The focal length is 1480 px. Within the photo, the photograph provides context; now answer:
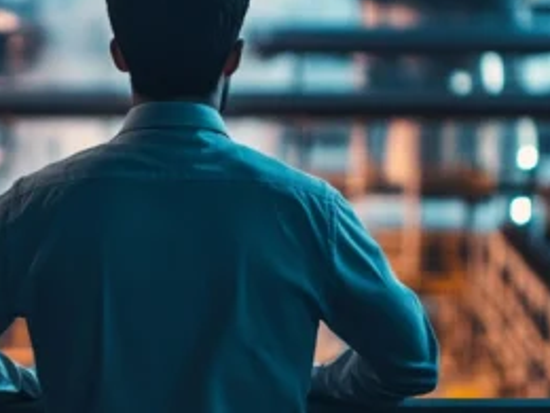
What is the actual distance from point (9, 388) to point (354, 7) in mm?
21603

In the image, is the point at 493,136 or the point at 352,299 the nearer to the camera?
the point at 352,299

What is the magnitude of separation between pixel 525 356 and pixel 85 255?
10894 mm

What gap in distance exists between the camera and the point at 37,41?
18868 millimetres

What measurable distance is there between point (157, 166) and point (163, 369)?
194 millimetres

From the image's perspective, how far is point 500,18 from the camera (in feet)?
42.7

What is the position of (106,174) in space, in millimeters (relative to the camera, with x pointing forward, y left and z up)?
(1381, 158, 30)

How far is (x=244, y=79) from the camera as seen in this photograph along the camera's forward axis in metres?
18.3

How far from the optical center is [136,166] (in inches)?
54.6

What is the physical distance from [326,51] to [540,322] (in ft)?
8.92

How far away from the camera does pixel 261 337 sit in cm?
141

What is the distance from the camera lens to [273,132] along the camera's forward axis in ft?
61.8

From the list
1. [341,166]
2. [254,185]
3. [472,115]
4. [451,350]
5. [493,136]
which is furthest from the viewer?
[341,166]

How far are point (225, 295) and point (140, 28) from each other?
263 mm

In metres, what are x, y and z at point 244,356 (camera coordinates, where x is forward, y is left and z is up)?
(1.40, 0.03, -0.14)

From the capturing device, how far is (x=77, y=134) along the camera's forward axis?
20938 mm

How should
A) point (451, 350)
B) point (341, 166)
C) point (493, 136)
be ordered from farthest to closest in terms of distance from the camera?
point (341, 166) → point (493, 136) → point (451, 350)

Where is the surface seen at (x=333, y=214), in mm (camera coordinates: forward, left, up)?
(1411, -55, -8)

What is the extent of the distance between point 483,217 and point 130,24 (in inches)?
557

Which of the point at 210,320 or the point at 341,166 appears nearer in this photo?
the point at 210,320

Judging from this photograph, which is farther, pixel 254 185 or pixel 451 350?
pixel 451 350

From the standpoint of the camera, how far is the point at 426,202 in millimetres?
15158

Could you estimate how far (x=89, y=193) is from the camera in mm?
1377
